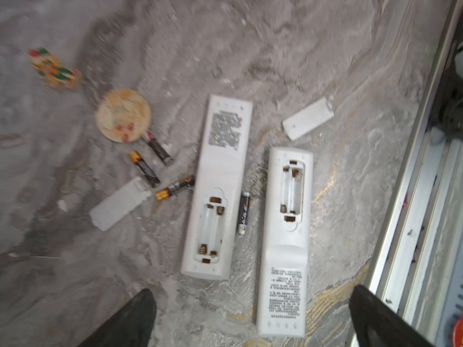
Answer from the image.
Is the strip of image to the left of the round wooden disc narrower than the strip to its right?
Answer:
yes
To bring the round wooden disc to the middle of the view, should the viewport pan right or left?
Answer:
left
If the robot turned its wrist camera as little as possible so that the white cover plate at (119,204) just slipped out of view, would it turn left or right?
Answer:
right
